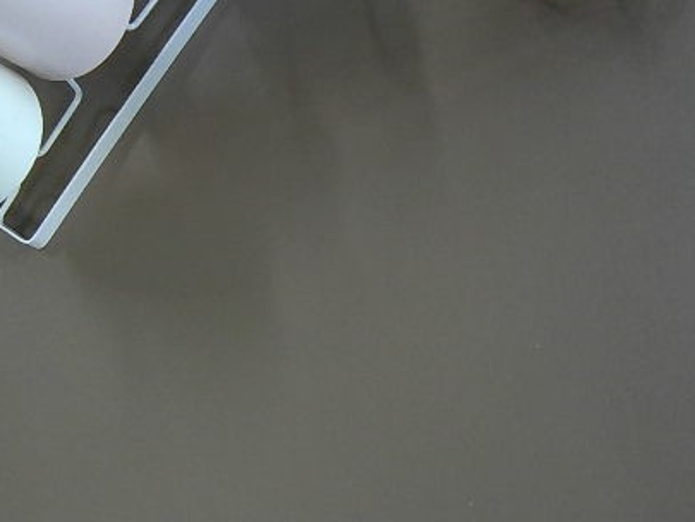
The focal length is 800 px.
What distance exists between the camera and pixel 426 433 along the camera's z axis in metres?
0.389

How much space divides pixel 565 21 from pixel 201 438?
11.23 inches

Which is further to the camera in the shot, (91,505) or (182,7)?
(182,7)

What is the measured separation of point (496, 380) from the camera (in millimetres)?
390

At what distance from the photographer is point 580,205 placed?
0.402 metres

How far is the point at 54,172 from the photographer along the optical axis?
44.0 cm

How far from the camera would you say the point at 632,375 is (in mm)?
383

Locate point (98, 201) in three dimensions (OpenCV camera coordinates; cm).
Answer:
(-13.6, -3.2, 43.5)

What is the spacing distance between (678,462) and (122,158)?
32.3 centimetres

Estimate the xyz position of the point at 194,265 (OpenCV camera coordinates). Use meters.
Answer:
(-0.081, 0.002, 0.421)

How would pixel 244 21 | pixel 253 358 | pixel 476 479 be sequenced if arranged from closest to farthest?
1. pixel 476 479
2. pixel 253 358
3. pixel 244 21

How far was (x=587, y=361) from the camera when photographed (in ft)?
1.270

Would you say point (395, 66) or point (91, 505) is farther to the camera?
point (395, 66)

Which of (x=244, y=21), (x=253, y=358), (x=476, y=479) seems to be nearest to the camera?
(x=476, y=479)

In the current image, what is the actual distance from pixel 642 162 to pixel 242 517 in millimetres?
266

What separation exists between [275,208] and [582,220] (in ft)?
0.512

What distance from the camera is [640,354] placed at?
0.385 meters

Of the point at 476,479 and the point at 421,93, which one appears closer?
the point at 476,479

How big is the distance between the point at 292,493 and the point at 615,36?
0.930ft

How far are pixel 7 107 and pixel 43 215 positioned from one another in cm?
11.6

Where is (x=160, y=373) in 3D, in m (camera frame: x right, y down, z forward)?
(-0.097, 0.059, 0.412)

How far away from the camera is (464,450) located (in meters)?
0.386

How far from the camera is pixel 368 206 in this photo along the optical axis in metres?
0.416
